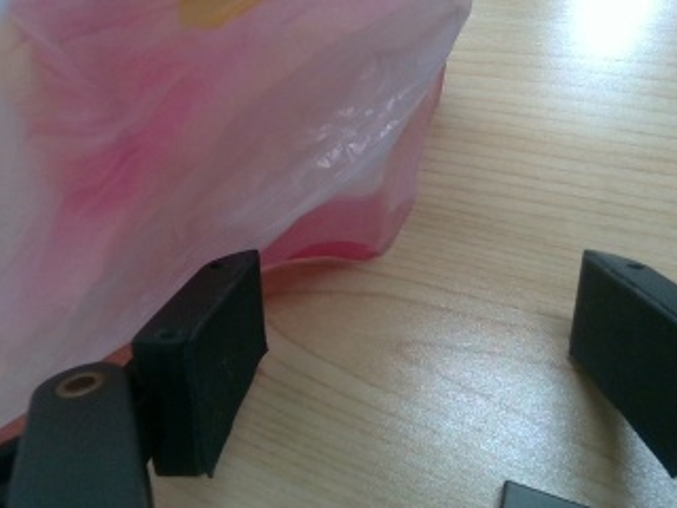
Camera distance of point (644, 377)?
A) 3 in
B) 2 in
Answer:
A
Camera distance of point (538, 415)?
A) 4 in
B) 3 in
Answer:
A
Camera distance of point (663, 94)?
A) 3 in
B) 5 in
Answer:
B
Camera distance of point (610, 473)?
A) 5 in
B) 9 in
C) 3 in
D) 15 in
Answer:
C
